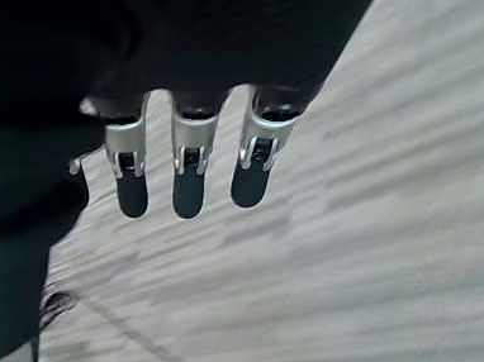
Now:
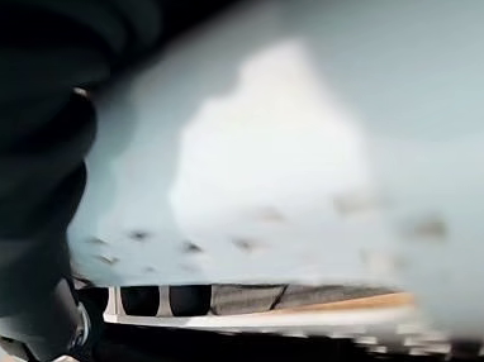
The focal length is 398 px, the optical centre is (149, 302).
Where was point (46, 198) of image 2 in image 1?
on the gripper
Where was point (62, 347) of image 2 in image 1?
on the gripper
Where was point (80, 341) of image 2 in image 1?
on the gripper
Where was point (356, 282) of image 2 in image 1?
out of view
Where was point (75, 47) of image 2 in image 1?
on the gripper
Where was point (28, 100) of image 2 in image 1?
on the gripper
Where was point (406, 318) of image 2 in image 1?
out of view
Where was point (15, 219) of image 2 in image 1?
on the gripper
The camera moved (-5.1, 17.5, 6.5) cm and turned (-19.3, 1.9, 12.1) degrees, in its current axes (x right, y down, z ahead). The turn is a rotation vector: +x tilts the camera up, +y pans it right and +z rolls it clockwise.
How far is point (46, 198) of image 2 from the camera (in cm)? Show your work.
Match in image 1: it moves with the camera, so can't triangulate
Depth ≈ 6.4 cm
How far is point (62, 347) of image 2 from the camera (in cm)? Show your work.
Match in image 1: it moves with the camera, so can't triangulate
Depth ≈ 10.1 cm
